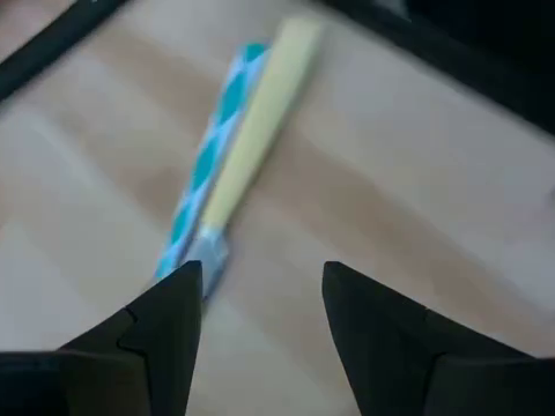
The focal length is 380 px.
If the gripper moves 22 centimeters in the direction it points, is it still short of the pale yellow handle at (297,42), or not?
no
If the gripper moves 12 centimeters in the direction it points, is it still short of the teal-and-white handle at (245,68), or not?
no
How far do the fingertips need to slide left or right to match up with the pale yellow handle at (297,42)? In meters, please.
right by 0.021 meters
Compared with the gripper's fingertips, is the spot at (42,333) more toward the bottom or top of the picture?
bottom
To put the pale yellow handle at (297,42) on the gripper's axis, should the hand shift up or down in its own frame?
up
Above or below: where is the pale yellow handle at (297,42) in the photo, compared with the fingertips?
above
